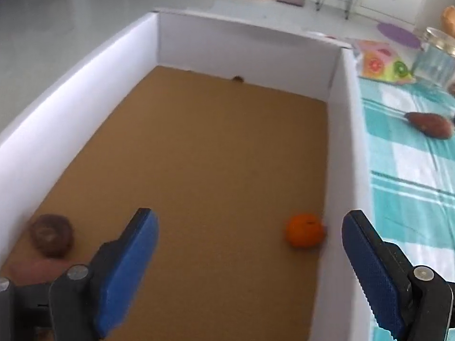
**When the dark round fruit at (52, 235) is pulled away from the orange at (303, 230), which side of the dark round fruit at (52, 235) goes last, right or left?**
right

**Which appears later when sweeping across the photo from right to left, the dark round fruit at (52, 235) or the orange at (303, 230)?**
the dark round fruit

